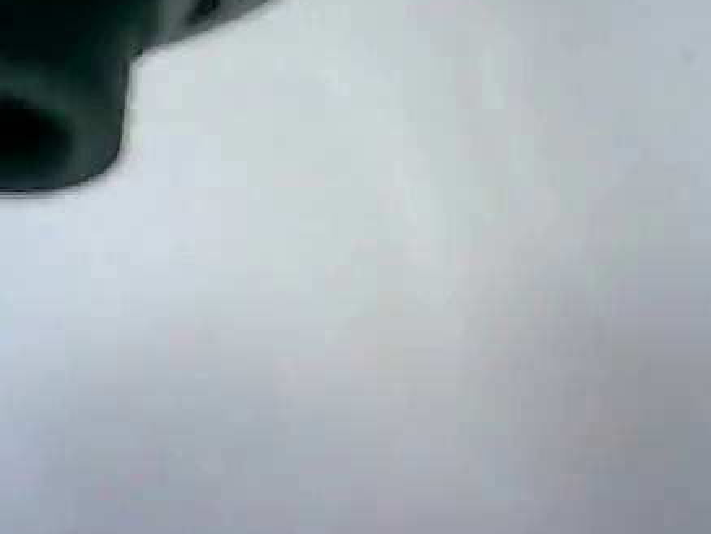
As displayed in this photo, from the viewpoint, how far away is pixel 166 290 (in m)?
0.203

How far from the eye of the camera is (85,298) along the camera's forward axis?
206 mm

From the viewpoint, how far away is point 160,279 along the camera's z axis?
20.2cm

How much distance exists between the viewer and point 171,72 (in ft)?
0.593

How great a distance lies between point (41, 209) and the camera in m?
0.198

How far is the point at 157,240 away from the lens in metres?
0.198

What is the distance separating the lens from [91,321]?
0.686ft
